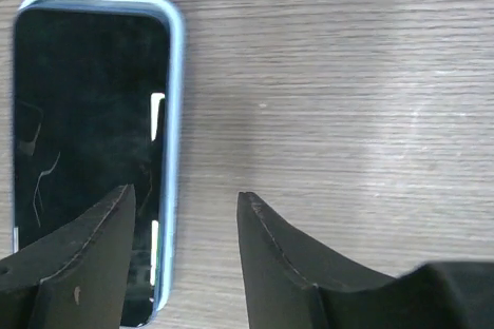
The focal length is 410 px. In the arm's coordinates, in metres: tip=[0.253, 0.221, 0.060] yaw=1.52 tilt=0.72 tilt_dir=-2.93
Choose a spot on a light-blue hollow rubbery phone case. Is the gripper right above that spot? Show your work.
Light-blue hollow rubbery phone case: pixel (80, 1)
Spot straight below the gripper: (207, 172)
Offset right in the picture ~ -0.053 m
Offset up in the picture ~ 0.075 m
Picture right, in the arm's axes = (cos(yaw), sin(yaw)) = (cos(1.52), sin(1.52)) = (0.051, 0.999)
Picture up, in the arm's axes = (-sin(yaw), cos(yaw)) = (-0.999, 0.051)
Move = offset right * picture right + offset up * picture up = -0.053 * (0.051, 0.999) + 0.075 * (-0.999, 0.051) = (-0.078, -0.049) m
Goal = tip + move = (0.253, 0.221) + (-0.078, -0.049) = (0.175, 0.172) m
Length of the move = sqrt((-0.078)**2 + (-0.049)**2) = 0.092 m
Lined up (within 0.02 m)? 0.092 >= 0.02, so no
